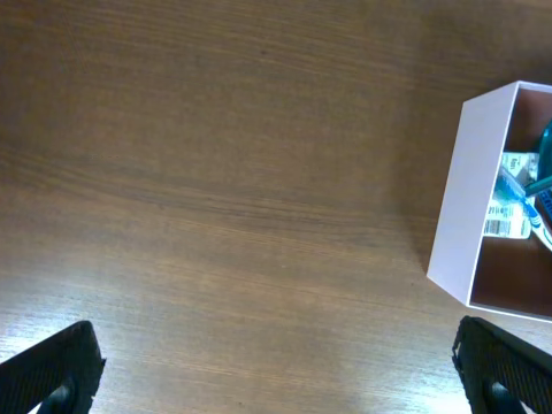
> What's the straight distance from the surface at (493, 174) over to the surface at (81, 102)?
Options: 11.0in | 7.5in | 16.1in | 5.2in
16.1in
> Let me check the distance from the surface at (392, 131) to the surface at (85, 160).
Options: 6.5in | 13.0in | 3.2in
13.0in
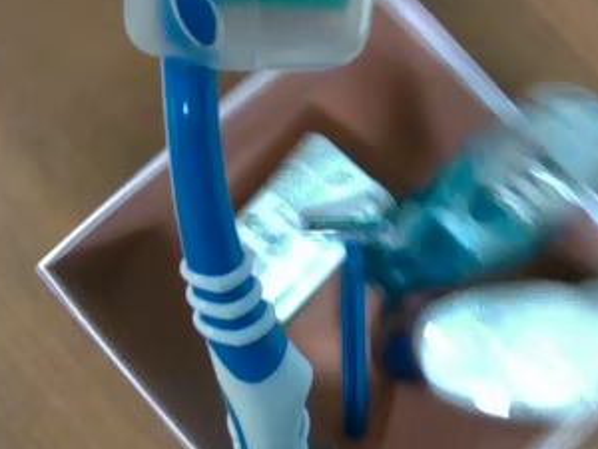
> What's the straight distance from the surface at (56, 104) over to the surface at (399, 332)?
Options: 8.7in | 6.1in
8.7in
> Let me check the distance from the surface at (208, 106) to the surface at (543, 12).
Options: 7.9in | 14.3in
14.3in
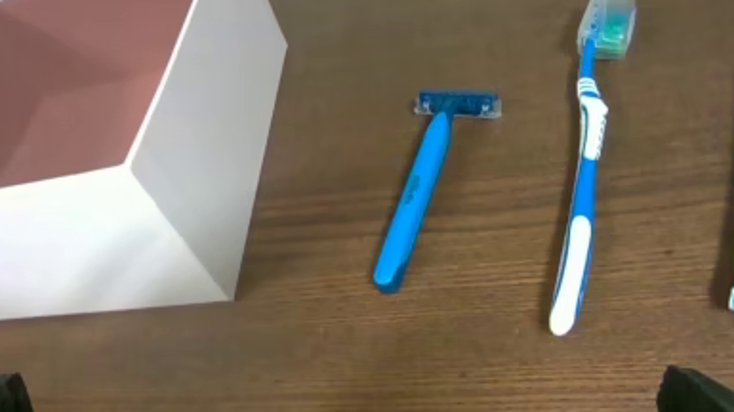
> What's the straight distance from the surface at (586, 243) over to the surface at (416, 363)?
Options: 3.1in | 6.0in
3.1in
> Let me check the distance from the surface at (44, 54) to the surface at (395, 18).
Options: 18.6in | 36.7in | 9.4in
9.4in
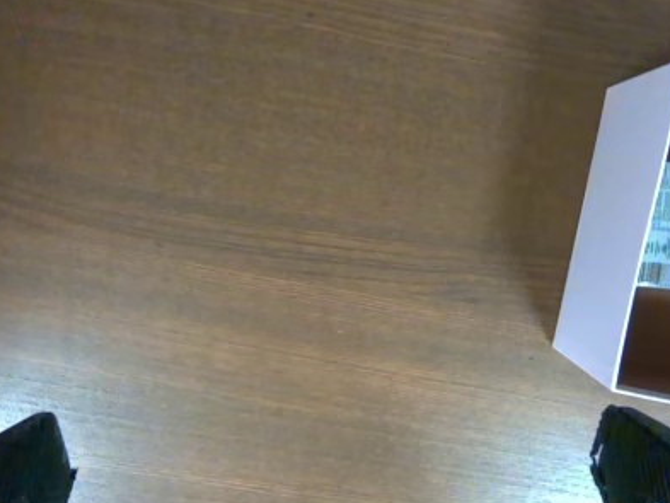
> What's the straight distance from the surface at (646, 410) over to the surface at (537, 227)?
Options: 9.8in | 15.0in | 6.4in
6.4in
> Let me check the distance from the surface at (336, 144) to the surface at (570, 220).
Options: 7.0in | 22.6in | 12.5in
7.0in
